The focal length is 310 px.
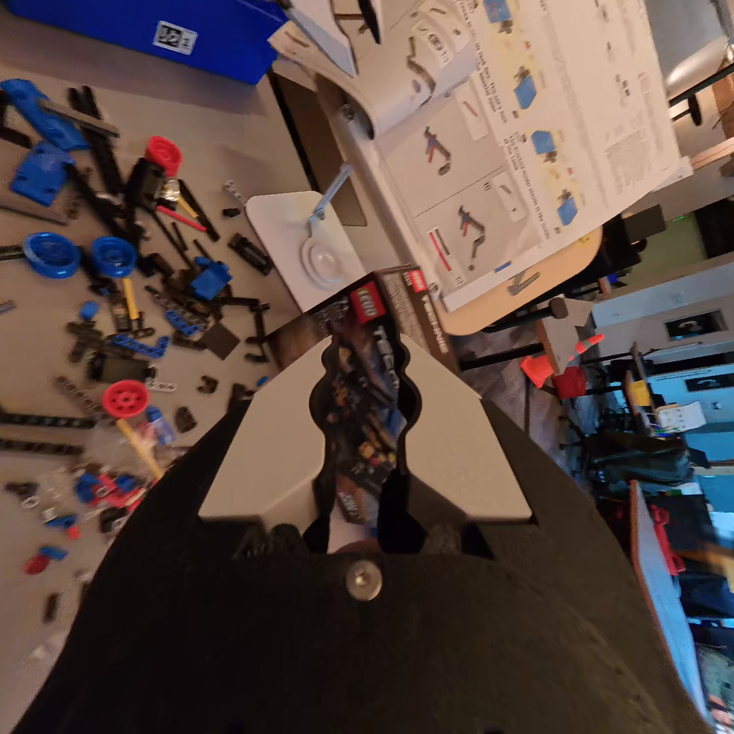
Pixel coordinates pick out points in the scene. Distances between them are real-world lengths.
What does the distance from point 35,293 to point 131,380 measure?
97mm

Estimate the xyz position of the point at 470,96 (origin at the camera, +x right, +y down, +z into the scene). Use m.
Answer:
(0.107, -0.279, 0.318)

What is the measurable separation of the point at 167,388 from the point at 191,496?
274 mm

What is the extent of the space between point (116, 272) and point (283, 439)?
302 mm

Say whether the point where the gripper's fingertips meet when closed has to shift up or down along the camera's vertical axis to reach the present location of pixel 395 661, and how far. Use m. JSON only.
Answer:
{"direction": "down", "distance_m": 0.054}

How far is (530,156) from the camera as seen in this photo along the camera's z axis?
34.1 centimetres

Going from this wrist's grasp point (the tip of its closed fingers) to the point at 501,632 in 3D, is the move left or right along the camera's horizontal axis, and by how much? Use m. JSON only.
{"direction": "right", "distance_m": 0.019}

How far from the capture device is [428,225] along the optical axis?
336 mm

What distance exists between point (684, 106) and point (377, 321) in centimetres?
614.8

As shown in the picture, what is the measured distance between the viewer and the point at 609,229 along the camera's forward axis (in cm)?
97.9

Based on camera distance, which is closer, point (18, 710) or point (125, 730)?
point (125, 730)

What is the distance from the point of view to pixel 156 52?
35.5 centimetres

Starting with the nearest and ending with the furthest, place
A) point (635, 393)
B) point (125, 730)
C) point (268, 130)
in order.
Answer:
point (125, 730)
point (268, 130)
point (635, 393)

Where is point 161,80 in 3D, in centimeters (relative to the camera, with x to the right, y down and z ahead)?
(-24.0, -33.4, 35.9)

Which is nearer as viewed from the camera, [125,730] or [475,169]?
[125,730]

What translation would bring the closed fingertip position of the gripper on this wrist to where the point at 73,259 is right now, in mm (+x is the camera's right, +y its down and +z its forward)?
(-241, -73, 100)

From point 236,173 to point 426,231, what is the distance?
0.27 m

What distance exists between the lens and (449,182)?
1.087 feet

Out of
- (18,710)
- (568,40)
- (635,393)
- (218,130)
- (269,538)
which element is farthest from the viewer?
(635,393)

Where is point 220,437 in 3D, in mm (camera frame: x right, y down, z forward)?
(-38, 18, 80)

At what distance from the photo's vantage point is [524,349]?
1875 millimetres

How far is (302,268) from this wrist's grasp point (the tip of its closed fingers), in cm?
33.1

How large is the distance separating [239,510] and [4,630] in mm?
287

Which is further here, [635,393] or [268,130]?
[635,393]

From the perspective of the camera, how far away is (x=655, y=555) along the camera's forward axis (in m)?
1.93

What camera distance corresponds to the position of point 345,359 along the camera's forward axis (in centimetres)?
30.5

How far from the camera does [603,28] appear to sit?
352 mm
